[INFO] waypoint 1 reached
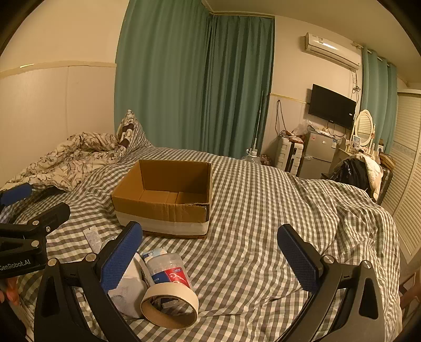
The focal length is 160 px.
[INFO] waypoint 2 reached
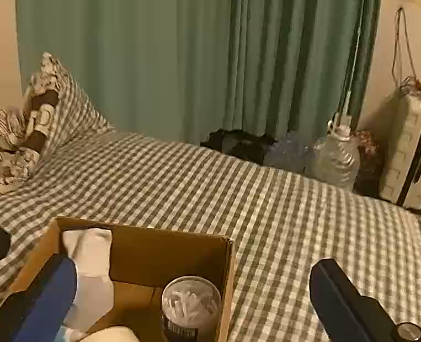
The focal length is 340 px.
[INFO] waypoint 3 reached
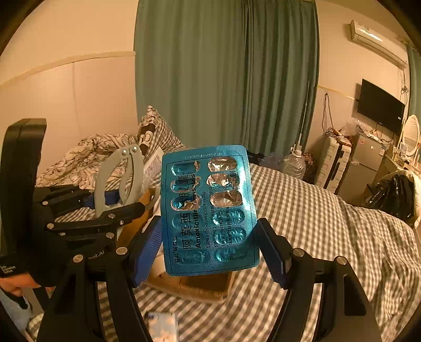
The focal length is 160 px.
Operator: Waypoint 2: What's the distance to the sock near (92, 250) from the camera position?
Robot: Maybe 0.369 metres.
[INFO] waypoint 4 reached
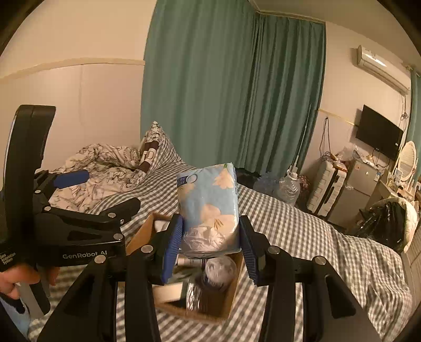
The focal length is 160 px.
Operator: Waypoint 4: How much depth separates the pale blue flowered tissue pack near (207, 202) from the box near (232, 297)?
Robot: Depth difference is 0.098 metres.
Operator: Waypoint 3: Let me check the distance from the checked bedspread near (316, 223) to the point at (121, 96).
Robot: Around 0.940 metres, point to point.
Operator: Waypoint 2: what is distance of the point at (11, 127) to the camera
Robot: Around 0.633 metres.
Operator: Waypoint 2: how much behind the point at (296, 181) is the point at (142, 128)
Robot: The point at (142, 128) is 0.850 metres farther back.
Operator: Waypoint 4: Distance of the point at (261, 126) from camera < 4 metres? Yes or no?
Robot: yes
